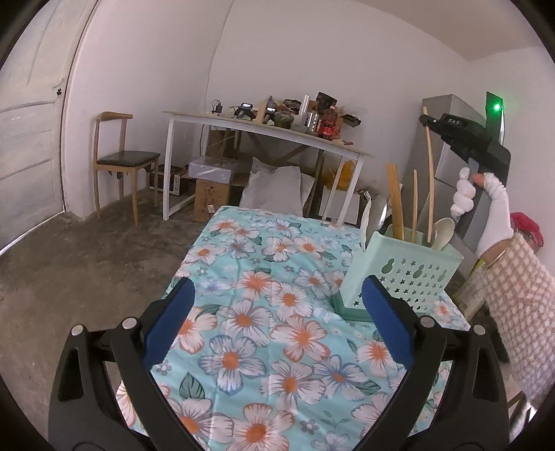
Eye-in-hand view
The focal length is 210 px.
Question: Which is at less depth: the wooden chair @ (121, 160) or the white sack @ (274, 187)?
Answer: the wooden chair

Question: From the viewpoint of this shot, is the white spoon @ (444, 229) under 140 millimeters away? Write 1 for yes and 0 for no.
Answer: 0

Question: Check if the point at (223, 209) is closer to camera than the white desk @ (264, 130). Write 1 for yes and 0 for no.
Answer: 1

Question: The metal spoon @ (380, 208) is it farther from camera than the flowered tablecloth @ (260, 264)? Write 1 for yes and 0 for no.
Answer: 0

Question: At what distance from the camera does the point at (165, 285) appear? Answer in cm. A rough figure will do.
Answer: approx. 83 centimeters

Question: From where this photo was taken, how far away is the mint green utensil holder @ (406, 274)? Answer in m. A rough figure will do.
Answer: approx. 0.25 meters

